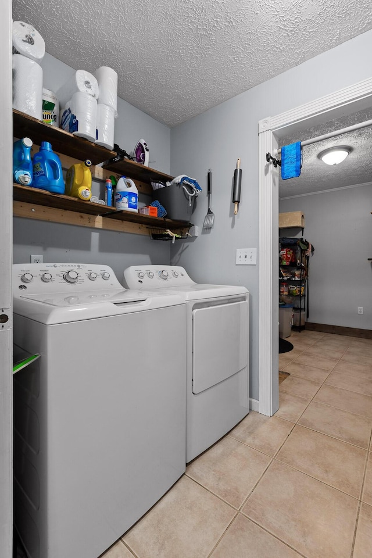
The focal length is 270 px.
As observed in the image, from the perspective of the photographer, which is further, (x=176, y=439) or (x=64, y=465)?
(x=176, y=439)

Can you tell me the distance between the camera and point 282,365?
2949 mm

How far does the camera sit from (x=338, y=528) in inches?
43.6

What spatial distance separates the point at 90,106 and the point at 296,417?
94.4 inches

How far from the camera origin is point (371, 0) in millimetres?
1355

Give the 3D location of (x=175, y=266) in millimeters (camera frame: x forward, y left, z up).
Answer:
(2297, 92, 107)

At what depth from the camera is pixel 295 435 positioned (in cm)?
172

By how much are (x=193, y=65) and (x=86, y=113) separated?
851mm

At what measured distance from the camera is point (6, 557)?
737 mm

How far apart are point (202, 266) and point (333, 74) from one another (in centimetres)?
154

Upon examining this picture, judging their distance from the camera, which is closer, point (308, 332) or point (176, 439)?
point (176, 439)

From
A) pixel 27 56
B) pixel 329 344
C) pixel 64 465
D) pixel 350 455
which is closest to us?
pixel 64 465

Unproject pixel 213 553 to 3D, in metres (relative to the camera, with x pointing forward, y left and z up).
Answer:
(1.01, -0.10, -1.03)

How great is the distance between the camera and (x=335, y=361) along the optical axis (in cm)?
309

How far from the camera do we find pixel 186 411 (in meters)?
1.42

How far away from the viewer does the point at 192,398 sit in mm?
1436

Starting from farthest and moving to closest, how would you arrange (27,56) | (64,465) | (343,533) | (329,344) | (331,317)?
(331,317)
(329,344)
(27,56)
(343,533)
(64,465)

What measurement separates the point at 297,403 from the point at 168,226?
5.85 feet

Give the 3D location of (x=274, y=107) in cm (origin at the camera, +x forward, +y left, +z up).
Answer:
(190, -63, 121)

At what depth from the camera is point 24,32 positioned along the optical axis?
4.23 feet

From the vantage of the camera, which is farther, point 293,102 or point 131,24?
point 293,102

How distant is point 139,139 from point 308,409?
2.54 metres

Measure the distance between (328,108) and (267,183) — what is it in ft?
1.78
